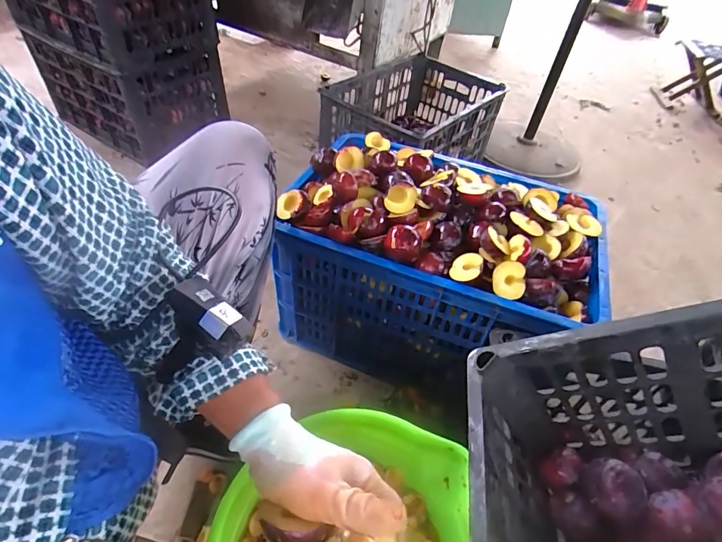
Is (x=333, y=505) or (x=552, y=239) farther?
(x=552, y=239)

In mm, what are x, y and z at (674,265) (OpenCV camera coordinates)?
(815, -15, 1065)

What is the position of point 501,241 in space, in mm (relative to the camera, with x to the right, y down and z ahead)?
(209, -44, 609)

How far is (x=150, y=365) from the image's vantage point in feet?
1.16

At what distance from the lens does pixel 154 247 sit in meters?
0.34

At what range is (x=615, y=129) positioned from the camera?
169.0 cm

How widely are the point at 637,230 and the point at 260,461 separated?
1270 millimetres

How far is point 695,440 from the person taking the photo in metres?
0.44

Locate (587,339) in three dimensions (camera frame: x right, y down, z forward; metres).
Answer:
(0.211, 0.063, 0.380)

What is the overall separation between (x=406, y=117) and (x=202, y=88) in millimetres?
661

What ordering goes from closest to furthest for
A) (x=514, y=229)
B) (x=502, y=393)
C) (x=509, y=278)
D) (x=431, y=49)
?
1. (x=502, y=393)
2. (x=509, y=278)
3. (x=514, y=229)
4. (x=431, y=49)

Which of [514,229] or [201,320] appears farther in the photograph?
[514,229]

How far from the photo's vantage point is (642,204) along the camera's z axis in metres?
1.27

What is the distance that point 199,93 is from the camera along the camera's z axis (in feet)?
4.04

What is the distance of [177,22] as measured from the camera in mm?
1054

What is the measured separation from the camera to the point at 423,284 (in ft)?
1.97

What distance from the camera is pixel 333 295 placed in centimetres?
71.4

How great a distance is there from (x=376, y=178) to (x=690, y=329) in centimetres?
48.7

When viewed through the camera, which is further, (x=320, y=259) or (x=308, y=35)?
(x=308, y=35)

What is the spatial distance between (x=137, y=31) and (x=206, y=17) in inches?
8.03

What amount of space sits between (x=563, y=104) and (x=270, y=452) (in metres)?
2.08

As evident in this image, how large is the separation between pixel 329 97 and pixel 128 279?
859 mm

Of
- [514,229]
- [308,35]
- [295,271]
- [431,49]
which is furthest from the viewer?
[431,49]
